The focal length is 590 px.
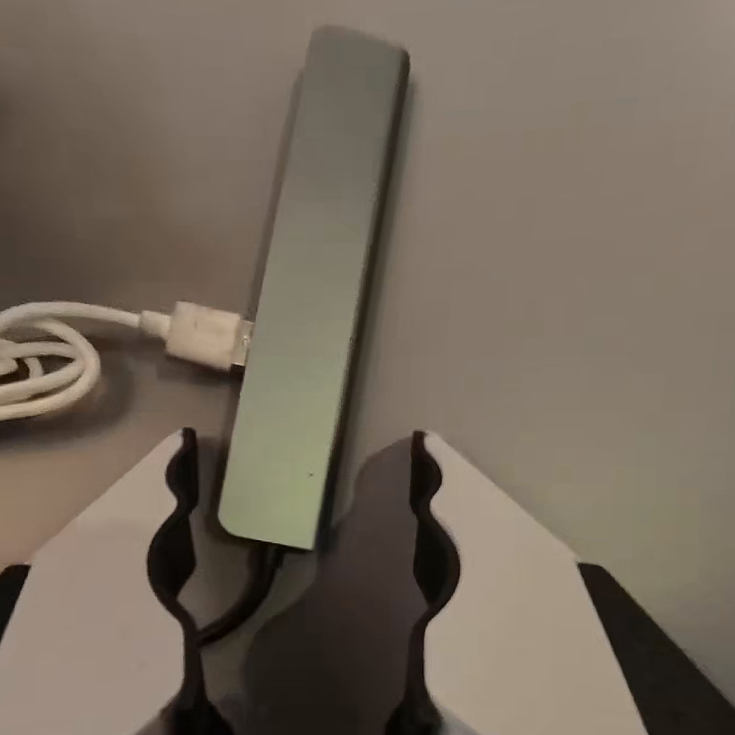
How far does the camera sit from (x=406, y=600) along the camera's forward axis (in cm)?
14.2

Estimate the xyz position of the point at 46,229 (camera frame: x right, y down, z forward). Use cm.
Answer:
(-9.1, -3.7, 17.0)

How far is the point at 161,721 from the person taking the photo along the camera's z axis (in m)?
0.059

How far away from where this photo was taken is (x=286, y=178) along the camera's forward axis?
0.169 meters

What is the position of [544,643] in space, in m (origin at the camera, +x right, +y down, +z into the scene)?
(0.023, 0.037, 0.075)

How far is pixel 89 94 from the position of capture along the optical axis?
0.185 m

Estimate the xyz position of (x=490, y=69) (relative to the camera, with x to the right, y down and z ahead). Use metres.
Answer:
(0.033, -0.080, 0.196)

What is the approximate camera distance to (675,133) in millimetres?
192

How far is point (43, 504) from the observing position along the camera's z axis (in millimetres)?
144

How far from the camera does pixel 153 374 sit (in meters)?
0.158

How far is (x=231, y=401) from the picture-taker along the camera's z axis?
15.7cm

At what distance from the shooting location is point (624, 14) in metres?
0.204
